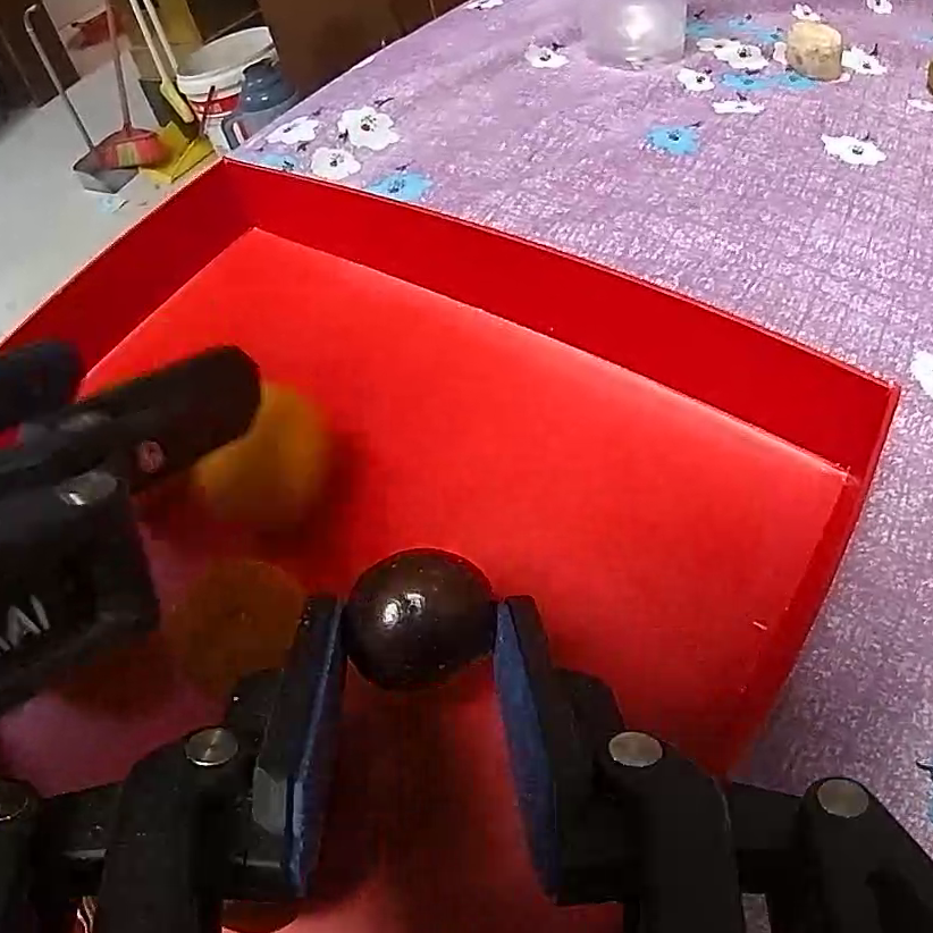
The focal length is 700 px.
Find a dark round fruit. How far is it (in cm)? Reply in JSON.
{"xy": [418, 615], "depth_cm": 11.2}
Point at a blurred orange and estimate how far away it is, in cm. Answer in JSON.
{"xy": [270, 456], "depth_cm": 15.7}
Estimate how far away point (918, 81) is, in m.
0.250
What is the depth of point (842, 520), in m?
0.120
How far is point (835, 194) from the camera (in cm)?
20.9
